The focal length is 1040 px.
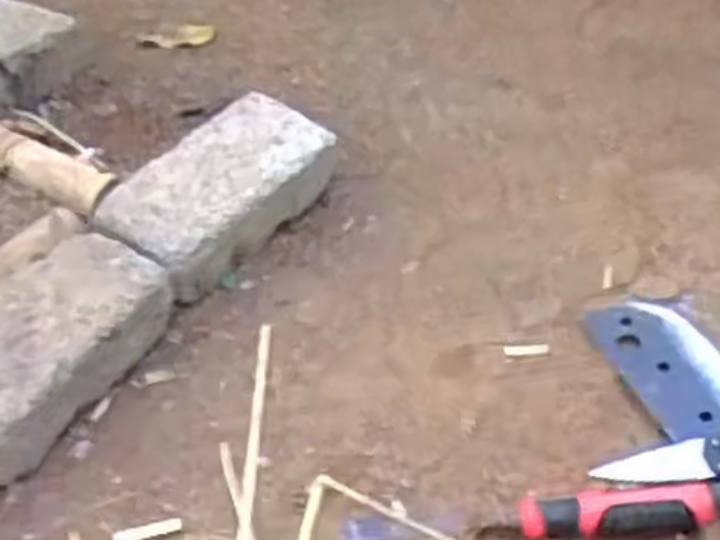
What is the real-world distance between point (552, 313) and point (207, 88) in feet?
1.507

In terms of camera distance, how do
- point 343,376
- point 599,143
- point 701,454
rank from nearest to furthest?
point 701,454
point 343,376
point 599,143

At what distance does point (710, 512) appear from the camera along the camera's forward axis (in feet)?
2.353

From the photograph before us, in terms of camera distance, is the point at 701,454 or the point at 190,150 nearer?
the point at 701,454

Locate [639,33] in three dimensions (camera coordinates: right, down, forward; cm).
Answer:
(32.3, -27.6, 120.3)

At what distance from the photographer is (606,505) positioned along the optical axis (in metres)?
0.714

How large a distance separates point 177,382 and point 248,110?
27.3cm

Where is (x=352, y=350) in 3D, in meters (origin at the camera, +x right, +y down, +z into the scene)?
(-0.007, 0.063, 0.848)

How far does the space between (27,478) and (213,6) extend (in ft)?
2.199

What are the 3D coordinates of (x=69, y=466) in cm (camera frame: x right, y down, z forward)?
(-21.1, 14.0, 76.7)

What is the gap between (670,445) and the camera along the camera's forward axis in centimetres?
75.7

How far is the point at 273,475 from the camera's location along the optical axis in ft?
2.476

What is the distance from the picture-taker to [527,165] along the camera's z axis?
1010 millimetres

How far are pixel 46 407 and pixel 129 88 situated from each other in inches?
18.41

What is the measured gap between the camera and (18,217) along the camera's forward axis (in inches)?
35.90

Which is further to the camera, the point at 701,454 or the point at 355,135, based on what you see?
the point at 355,135

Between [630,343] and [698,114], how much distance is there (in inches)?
14.04

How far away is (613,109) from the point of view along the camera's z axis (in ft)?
3.596

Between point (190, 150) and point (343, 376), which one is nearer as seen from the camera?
point (343, 376)

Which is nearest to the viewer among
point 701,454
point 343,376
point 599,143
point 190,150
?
point 701,454

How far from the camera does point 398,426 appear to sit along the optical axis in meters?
0.797

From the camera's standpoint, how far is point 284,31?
114.7 centimetres

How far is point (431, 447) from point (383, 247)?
0.211 meters
